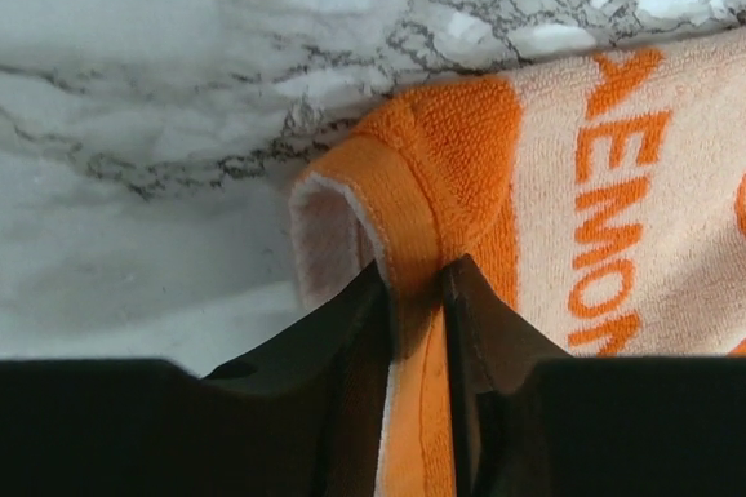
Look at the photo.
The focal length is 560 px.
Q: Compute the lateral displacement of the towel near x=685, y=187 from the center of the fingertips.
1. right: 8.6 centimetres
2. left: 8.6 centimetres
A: 1
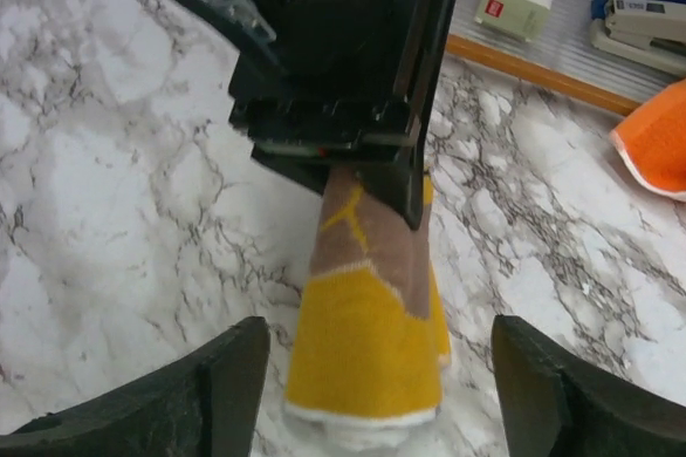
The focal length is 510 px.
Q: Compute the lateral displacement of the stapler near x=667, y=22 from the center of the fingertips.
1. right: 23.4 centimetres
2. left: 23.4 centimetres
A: 1
